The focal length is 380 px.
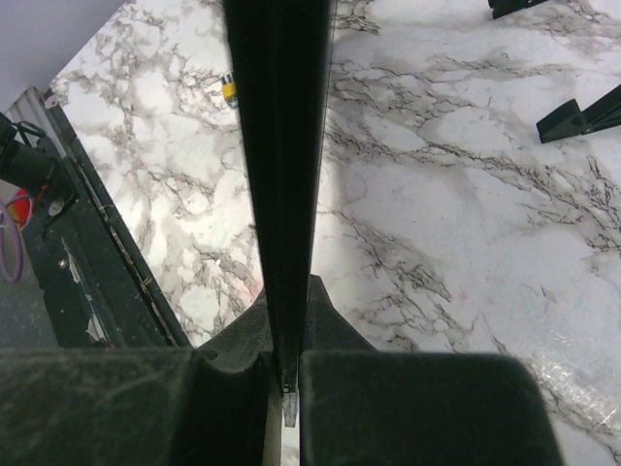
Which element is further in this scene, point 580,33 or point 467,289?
point 580,33

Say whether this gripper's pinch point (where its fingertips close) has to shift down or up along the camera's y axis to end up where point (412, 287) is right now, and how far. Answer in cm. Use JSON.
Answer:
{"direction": "down", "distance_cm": 2.4}

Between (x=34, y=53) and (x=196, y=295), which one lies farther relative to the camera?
(x=34, y=53)

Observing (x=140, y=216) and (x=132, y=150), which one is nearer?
(x=140, y=216)

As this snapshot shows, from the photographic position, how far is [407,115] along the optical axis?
0.37 meters

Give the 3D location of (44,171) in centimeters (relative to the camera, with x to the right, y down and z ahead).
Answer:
(-40.9, -9.7, 57.3)

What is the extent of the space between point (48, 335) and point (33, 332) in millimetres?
31

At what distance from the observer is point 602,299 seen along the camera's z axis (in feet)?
0.84

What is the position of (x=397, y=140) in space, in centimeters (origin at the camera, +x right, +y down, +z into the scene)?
(8.1, -9.1, 36.7)

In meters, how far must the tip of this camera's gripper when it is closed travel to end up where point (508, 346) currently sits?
0.20

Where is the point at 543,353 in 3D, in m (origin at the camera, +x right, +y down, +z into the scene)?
(0.159, 0.082, 0.260)

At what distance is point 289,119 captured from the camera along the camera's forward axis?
0.05 metres

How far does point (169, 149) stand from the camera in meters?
0.51

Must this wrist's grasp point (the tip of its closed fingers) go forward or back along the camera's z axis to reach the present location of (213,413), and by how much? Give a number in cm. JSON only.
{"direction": "back", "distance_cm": 10.5}

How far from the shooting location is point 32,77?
75.4cm

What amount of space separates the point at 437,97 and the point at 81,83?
2.090 feet

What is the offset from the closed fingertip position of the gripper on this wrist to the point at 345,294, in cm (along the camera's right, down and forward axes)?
(3.5, 3.2, 18.5)

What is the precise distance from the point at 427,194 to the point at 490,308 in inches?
4.29

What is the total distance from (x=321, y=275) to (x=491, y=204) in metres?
0.16

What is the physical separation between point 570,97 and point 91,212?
57.3 cm

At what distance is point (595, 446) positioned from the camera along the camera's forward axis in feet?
0.76

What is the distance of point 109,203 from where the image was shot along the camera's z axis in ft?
1.72

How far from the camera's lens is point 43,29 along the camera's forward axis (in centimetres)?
71.3

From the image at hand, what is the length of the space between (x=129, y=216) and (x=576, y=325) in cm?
48.7

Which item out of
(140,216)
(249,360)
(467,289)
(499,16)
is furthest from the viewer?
(140,216)

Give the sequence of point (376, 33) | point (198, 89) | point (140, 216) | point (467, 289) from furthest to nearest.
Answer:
point (198, 89), point (140, 216), point (376, 33), point (467, 289)

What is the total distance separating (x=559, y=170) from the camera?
29.7 cm
